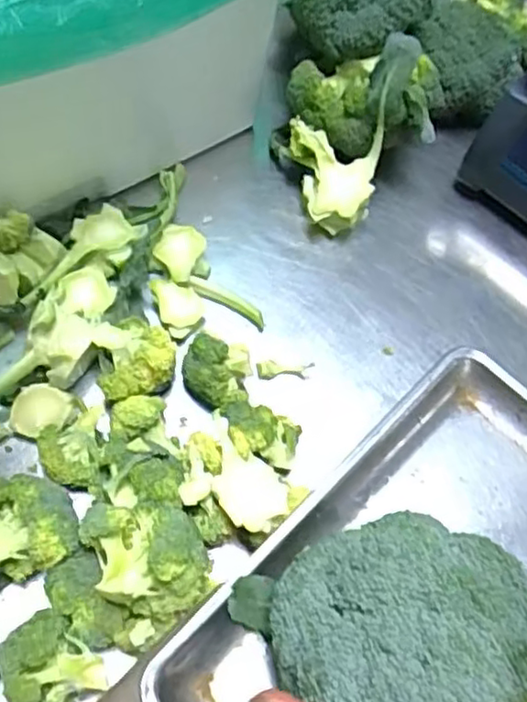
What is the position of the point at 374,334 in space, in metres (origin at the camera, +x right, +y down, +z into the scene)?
(0.083, -0.012, 0.519)

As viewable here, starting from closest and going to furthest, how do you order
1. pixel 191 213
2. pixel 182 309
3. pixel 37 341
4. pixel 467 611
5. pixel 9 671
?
pixel 467 611 < pixel 9 671 < pixel 37 341 < pixel 182 309 < pixel 191 213

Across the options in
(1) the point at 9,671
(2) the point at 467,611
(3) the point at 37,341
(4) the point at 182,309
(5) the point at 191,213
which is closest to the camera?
(2) the point at 467,611

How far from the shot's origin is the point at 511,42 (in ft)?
1.919

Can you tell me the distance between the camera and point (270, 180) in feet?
1.906

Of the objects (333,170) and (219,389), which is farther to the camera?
(333,170)

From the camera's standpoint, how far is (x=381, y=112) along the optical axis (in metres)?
0.513

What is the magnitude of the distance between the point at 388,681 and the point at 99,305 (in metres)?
0.327

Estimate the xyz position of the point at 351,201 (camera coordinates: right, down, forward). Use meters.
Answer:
(0.068, -0.117, 0.529)

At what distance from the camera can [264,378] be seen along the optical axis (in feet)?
1.618

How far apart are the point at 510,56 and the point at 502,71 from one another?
13 mm

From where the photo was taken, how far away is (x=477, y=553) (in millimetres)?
274

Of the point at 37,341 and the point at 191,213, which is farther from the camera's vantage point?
the point at 191,213

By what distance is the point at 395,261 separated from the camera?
553mm

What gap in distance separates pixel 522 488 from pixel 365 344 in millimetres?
179

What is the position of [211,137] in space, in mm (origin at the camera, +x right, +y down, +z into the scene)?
(-45, -184, 577)

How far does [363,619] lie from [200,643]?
3.29 inches

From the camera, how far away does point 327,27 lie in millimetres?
526

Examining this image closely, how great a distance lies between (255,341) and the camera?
1.666 feet

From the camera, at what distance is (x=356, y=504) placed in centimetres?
33.8

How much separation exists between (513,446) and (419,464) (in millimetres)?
55

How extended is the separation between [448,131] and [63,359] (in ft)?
1.313
